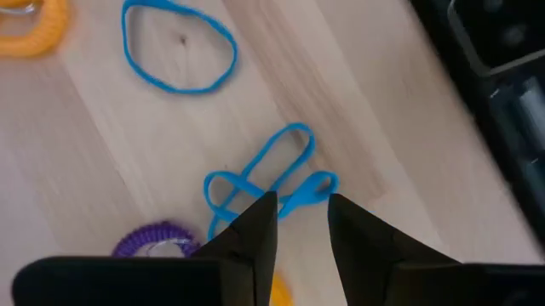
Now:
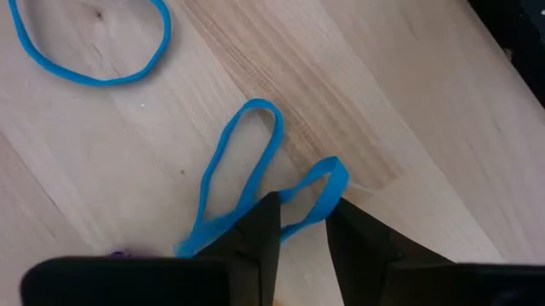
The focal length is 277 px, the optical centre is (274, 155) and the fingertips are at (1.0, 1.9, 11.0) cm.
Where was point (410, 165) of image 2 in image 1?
[395, 186]
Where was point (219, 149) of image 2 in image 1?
[258, 155]
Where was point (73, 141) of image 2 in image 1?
[146, 132]
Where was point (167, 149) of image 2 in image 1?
[217, 148]
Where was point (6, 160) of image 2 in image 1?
[90, 138]
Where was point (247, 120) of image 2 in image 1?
[284, 137]
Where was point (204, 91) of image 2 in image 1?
[254, 109]
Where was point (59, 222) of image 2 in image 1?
[122, 193]
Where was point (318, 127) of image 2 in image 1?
[333, 150]
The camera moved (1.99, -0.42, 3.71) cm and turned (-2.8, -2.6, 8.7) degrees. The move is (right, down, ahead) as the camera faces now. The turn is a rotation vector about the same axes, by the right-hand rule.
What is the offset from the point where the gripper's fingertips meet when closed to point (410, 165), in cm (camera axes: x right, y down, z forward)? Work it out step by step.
In image 1: (395, 186)
Lens distortion: small, but the shift is too small to rely on once the turn is undone
Depth: about 11.2 cm
Right of the camera = (x - centre x) * depth / focal length = (410 - 274) * 11.2 / 277 = 5.5 cm
Down from the camera = (y - centre y) * depth / focal length = (165 - 155) * 11.2 / 277 = 0.4 cm
From the fingertips = (right, down, depth) - fingertips = (5.5, 0.4, 11.2) - (1.0, 1.9, 11.0) = (4.5, -1.5, 0.2) cm
Between the fingers? maybe
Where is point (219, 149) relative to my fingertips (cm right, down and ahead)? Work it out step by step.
In image 1: (258, 155)
Lens distortion: small
Corrected for the turn = (258, 155) rotated by (2.8, 2.6, -8.7) degrees = (270, 143)
Parallax in x = 270 - 219 = 51 px
Pixels from centre = 270 - 274 = -4 px
Depth = (focal length * move right - pixels from centre * move ahead) / parallax = (277 * 1.99 - (-4) * 3.71) / 51 = (551.23 - (-14.84)) / 51 = 566.07 / 51 = 11.1 cm
Right of the camera = (x - centre x) * depth / focal length = (219 - 274) * 11.1 / 277 = -2.2 cm
Down from the camera = (y - centre y) * depth / focal length = (149 - 155) * 11.1 / 277 = -0.2 cm
From the fingertips = (right, down, depth) - fingertips = (-2.2, -0.2, 11.1) - (1.0, 1.9, 11.0) = (-3.2, -2.1, 0.1) cm
Between the fingers? no
